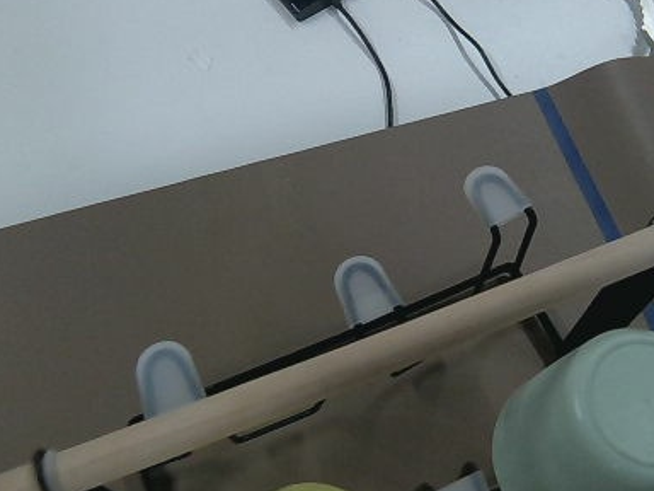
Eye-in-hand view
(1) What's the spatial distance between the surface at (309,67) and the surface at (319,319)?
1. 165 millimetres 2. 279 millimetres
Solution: 2. 279 millimetres
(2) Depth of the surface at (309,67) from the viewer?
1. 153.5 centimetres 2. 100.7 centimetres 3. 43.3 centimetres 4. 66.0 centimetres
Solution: 4. 66.0 centimetres
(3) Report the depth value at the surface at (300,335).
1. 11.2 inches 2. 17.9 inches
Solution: 2. 17.9 inches
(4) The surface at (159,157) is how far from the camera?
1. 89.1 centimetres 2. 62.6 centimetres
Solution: 2. 62.6 centimetres
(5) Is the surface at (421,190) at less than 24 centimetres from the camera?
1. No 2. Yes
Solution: 1. No
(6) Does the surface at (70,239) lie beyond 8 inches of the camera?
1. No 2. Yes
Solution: 2. Yes
